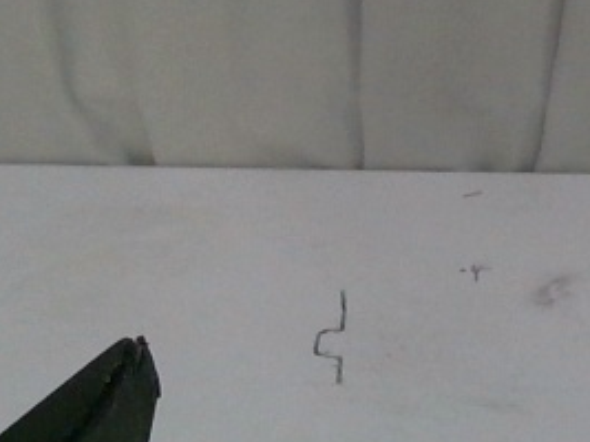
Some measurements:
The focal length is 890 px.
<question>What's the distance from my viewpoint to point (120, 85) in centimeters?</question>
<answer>59.3 centimeters.</answer>
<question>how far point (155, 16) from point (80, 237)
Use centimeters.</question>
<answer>14.7 centimeters.</answer>
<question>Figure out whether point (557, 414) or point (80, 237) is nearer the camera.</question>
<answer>Point (557, 414).</answer>
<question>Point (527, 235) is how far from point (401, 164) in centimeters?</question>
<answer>10.7 centimeters.</answer>
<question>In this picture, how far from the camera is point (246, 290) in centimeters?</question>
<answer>52.5 centimeters.</answer>
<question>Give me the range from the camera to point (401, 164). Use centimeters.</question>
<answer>61.1 centimeters.</answer>
